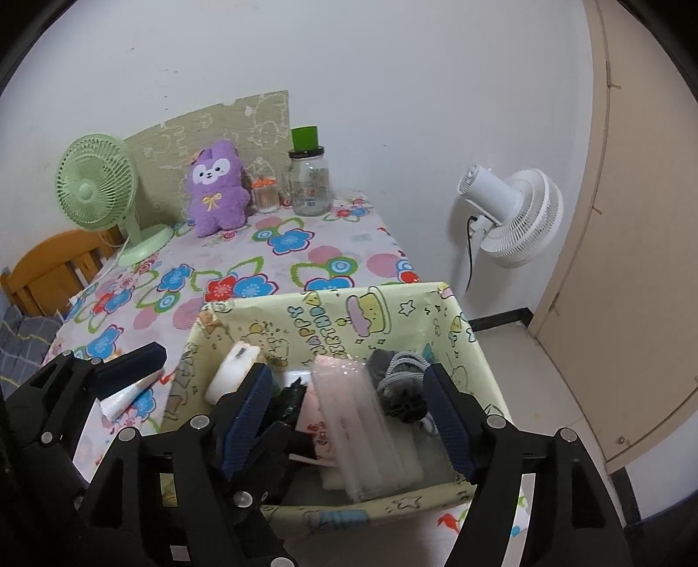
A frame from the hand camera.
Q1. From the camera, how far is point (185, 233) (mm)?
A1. 550mm

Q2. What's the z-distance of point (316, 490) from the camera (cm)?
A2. 15.7cm

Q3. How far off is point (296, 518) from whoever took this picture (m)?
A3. 0.085m

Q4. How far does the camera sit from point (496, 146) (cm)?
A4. 61.2cm

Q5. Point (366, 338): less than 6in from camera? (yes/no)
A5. No

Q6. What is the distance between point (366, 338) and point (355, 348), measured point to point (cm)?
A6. 1.4cm

